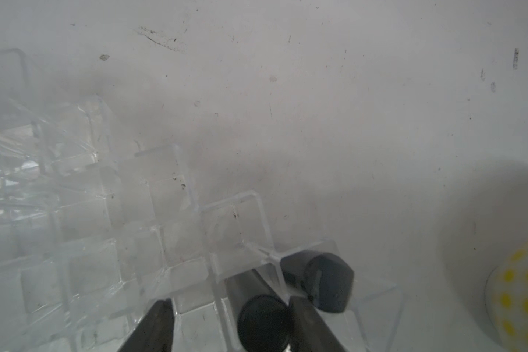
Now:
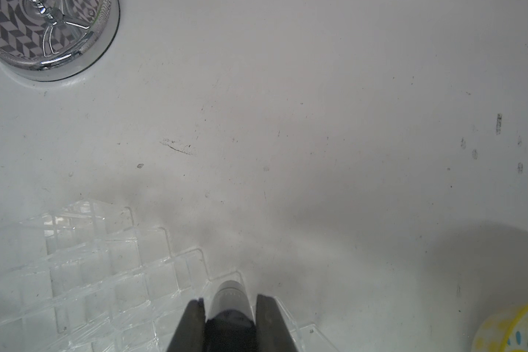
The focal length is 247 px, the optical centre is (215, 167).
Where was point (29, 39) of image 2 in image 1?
out of view
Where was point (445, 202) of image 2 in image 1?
[464, 134]
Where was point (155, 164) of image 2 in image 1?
[126, 58]
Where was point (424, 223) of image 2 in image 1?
[443, 154]
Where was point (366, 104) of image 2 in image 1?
[388, 19]
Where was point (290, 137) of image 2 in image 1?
[303, 44]
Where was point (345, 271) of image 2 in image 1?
[360, 203]
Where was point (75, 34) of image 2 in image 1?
out of view
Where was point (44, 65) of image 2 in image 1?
out of view
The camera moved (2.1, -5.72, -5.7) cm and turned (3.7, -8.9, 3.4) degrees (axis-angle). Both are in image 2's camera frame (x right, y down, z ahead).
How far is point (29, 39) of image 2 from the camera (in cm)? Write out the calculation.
Same point in image 1: out of view, so can't triangulate
Depth by eye ≈ 27.7 cm
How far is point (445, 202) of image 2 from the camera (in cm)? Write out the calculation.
Same point in image 1: (464, 134)
Lens distortion: small
Corrected for the turn = (464, 134) rotated by (-3.7, 8.9, -3.4) degrees = (551, 126)
Disparity in x = 551 - 445 = 106 px
Pixels from centre = 551 - 215 = 336 px
Depth = (focal length * move right - pixels from centre * move ahead) / disparity = (247 * 2.1 - 336 * (-5.7)) / 106 = (518.7 - (-1915.2)) / 106 = 2433.9 / 106 = 23.0 cm
